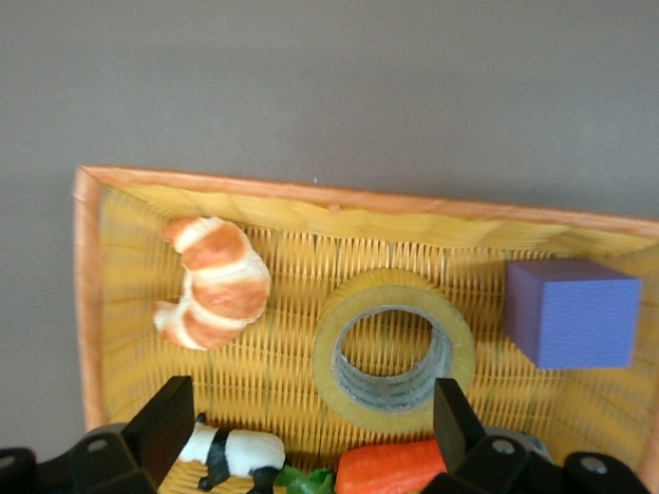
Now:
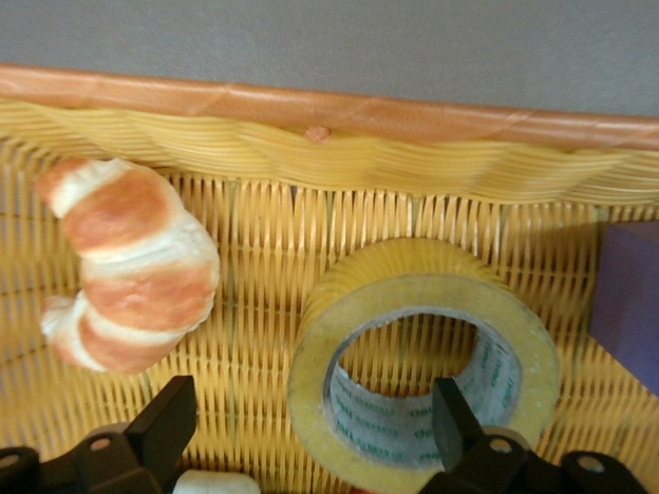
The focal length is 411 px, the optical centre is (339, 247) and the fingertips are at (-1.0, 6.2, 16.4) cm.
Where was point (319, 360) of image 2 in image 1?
[331, 338]
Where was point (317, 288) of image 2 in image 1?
[329, 299]
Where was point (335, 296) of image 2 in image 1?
[341, 300]
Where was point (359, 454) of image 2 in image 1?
[354, 401]
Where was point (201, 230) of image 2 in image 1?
[261, 260]
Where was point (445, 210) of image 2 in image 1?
[409, 251]
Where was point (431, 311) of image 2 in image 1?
[397, 308]
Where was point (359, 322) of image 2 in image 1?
[356, 314]
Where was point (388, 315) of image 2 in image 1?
[373, 310]
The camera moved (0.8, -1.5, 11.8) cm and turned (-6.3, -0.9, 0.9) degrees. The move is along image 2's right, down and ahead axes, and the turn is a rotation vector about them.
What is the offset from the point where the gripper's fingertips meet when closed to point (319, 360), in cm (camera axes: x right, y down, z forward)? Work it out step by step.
In image 1: (331, 338)
Lens distortion: small
Without the rotation = (331, 338) rotated by (6.3, 0.9, -0.9) degrees = (339, 292)
Shift in y = 292 - 360 = -68 px
Pixels from centre = 292 - 247 = 45 px
Depth = (focal length * move down - pixels from centre * move ahead) / shift = (411 * (-1.5) - 45 * 11.8) / (-68) = (-616.5 - 531) / (-68) = -1147.5 / (-68) = 16.9 cm
Right of the camera = (x - centre x) * depth / focal length = (319 - 339) * 16.9 / 411 = -0.8 cm
Down from the camera = (y - centre y) * depth / focal length = (360 - 247) * 16.9 / 411 = 4.6 cm
From the fingertips = (right, down, depth) - fingertips = (-0.8, 4.6, 16.9) - (-1.0, 6.2, 16.4) = (0.2, -1.6, 0.5) cm
Between the fingers? maybe
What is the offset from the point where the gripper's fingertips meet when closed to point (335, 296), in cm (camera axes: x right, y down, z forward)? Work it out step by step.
In image 1: (341, 300)
Lens distortion: small
Without the rotation = (341, 300) rotated by (6.3, 0.9, -0.9) degrees = (348, 254)
Shift in y = 254 - 296 = -42 px
Pixels from centre = 254 - 247 = 7 px
Depth = (focal length * move down - pixels from centre * move ahead) / shift = (411 * (-1.5) - 7 * 11.8) / (-42) = (-616.5 - 82.6) / (-42) = -699.1 / (-42) = 16.6 cm
Right of the camera = (x - centre x) * depth / focal length = (335 - 339) * 16.6 / 411 = -0.2 cm
Down from the camera = (y - centre y) * depth / focal length = (296 - 247) * 16.6 / 411 = 2.0 cm
From the fingertips = (right, down, depth) - fingertips = (-0.2, 2.0, 16.6) - (-1.0, 6.2, 16.4) = (0.8, -4.2, 0.2) cm
Between the fingers? no
